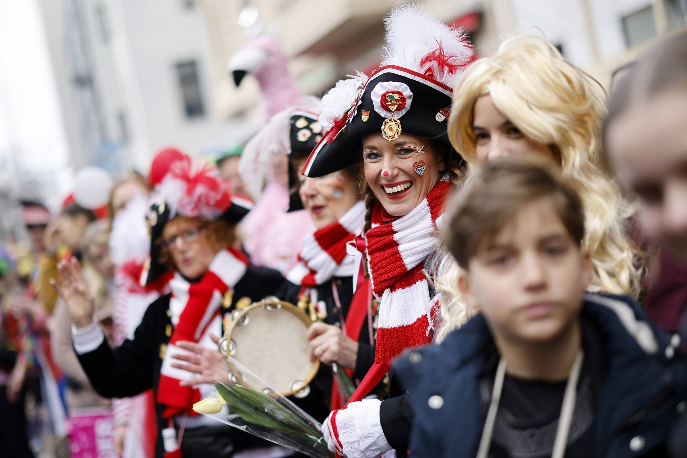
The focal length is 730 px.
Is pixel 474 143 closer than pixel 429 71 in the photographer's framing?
Yes

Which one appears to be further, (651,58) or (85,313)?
(85,313)

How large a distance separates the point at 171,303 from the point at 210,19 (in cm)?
1652

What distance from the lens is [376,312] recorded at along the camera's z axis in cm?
332

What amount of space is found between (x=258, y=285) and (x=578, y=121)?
2.42 meters

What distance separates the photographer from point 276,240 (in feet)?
18.4

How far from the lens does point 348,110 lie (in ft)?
9.98

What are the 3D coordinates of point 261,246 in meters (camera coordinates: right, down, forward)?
(-0.67, 0.14, 5.95)

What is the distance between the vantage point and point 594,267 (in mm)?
2064

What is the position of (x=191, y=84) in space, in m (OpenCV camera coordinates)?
(-5.93, -5.66, 28.38)

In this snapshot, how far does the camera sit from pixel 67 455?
24.6ft

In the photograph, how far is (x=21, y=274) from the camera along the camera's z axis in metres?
10.4

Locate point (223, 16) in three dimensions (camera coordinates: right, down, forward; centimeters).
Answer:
(-308, -543, 1858)

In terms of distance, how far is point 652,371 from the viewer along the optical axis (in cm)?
158

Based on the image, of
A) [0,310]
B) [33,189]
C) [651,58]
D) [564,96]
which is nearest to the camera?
[651,58]

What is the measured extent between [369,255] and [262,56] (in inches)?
112

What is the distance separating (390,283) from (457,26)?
1.34 m

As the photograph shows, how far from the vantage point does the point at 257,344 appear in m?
3.44

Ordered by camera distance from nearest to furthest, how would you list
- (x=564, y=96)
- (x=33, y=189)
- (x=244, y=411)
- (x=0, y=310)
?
(x=564, y=96) → (x=244, y=411) → (x=0, y=310) → (x=33, y=189)

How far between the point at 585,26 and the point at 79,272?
5.84m

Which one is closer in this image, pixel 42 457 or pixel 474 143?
pixel 474 143

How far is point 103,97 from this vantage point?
34.4m

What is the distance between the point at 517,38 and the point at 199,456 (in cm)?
276
